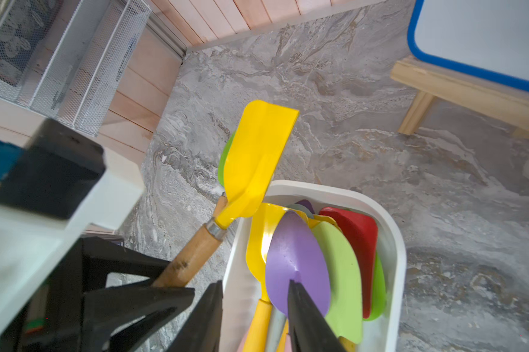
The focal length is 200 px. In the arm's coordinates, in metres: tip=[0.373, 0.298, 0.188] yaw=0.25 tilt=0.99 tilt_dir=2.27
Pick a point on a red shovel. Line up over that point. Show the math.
Red shovel: pixel (354, 238)
Spot straight below the gripper: (328, 281)
Gap right in the image: about 0.025 m
Gap up in the image: about 0.037 m
Image right, in the arm's axes = (cos(yaw), sin(yaw)) = (cos(0.25), sin(0.25)) = (0.969, 0.247)
Image up, in the arm's axes = (-sin(yaw), cos(yaw)) = (-0.247, 0.969)
Move = gap right * image right + gap up * image up = 0.025 * (0.969, 0.247) + 0.037 * (-0.247, 0.969) = (0.015, 0.042) m
New position = tip + move = (0.373, 0.298) + (0.015, 0.042) = (0.388, 0.340) m
Distance to move = sqrt(0.015^2 + 0.042^2) = 0.045 m
Lined up before moving (within 0.02 m)? 0.045 >= 0.02, so no
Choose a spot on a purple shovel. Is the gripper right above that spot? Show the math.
Purple shovel: pixel (295, 260)
Spot straight below the gripper: (328, 281)
Gap right in the image: about -0.021 m
Gap up in the image: about 0.017 m
Image right, in the arm's axes = (cos(yaw), sin(yaw)) = (cos(0.25), sin(0.25)) = (0.969, 0.247)
Image up, in the arm's axes = (-sin(yaw), cos(yaw)) = (-0.247, 0.969)
Move = gap right * image right + gap up * image up = -0.021 * (0.969, 0.247) + 0.017 * (-0.247, 0.969) = (-0.025, 0.011) m
New position = tip + move = (0.373, 0.298) + (-0.025, 0.011) = (0.348, 0.309) m
Distance to move = sqrt((-0.025)^2 + 0.011^2) = 0.027 m
Lined up (within 0.02 m)? 0.027 >= 0.02, so no
